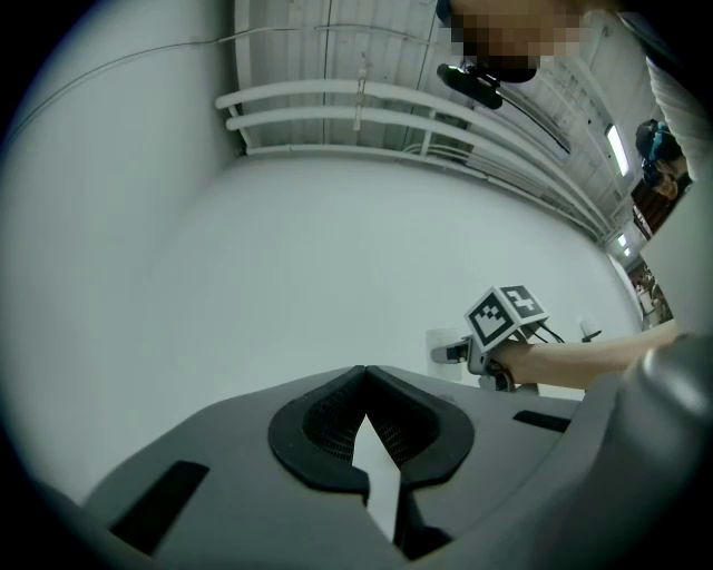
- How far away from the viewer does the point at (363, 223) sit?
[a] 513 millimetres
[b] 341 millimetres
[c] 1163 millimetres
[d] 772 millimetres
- [d]
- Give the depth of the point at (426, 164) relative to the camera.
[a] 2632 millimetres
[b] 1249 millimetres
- [b]
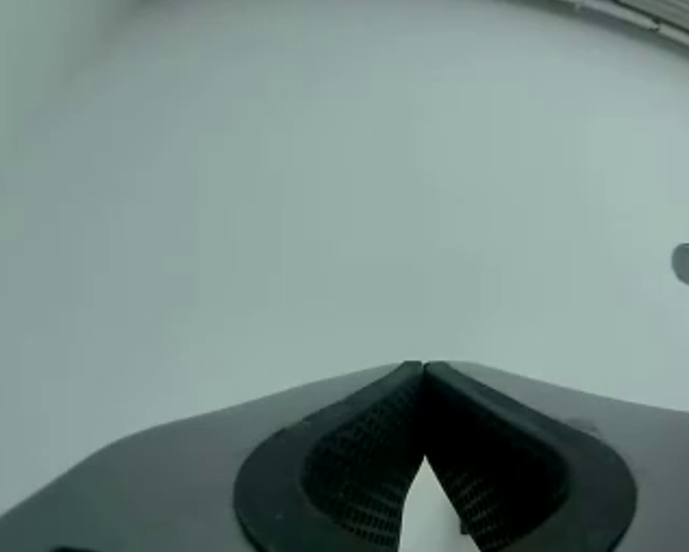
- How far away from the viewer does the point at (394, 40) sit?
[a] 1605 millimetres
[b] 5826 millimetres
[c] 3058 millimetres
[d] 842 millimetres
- [d]
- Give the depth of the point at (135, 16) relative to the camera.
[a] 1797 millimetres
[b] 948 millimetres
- [b]
